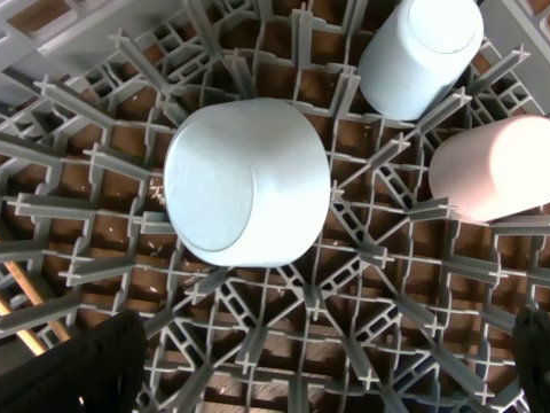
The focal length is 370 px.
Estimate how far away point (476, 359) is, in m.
0.303
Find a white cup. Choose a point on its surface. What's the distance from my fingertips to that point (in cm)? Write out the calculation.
Where the fingertips would meet: at (320, 341), depth ≈ 9.5 cm
White cup: at (246, 166), depth ≈ 20.6 cm
Ahead = object depth - fingertip depth = 20.6 - 9.5 = 11.1 cm
Right of the fingertips ≈ -4.1 cm
Down from the fingertips ≈ -5.6 cm
Straight-line distance = √(ahead² + right² + down²) = √(11.1² + (-4.1)² + (-5.6)²) = 13.1 cm
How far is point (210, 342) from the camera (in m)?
0.297
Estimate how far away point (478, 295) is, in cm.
32.6
